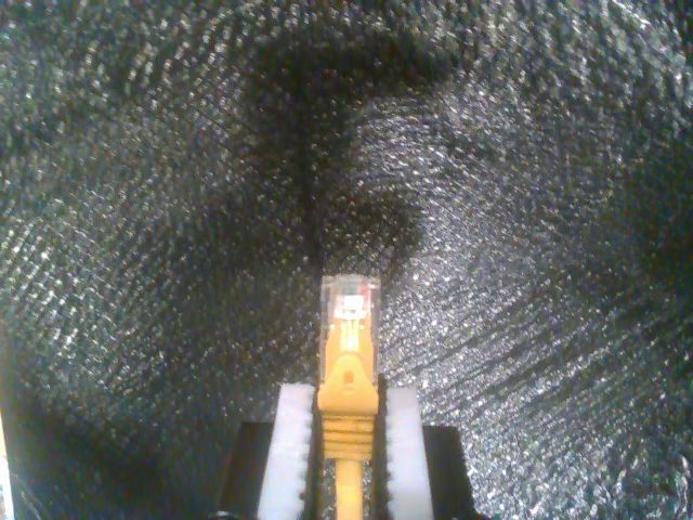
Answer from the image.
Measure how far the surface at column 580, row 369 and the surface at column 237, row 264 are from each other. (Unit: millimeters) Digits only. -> 229
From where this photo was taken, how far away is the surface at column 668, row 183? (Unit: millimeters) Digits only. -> 416
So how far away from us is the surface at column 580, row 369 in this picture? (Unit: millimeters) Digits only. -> 421
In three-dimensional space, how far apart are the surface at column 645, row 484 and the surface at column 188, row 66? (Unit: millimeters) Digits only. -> 387
